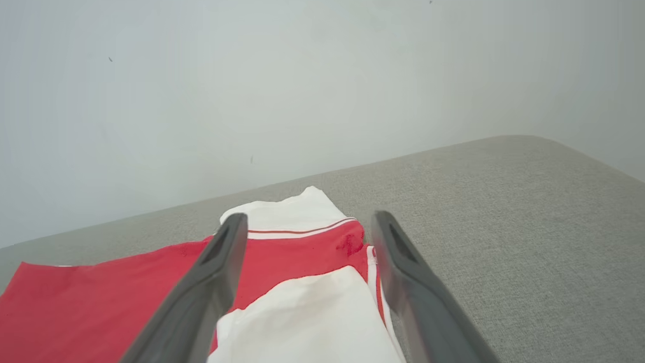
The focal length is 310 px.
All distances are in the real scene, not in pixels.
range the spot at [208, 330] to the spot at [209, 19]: 0.59 m
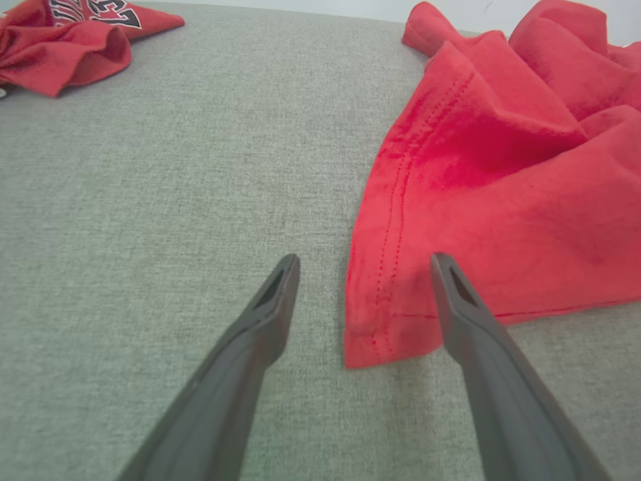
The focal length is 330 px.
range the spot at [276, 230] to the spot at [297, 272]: 0.04 m
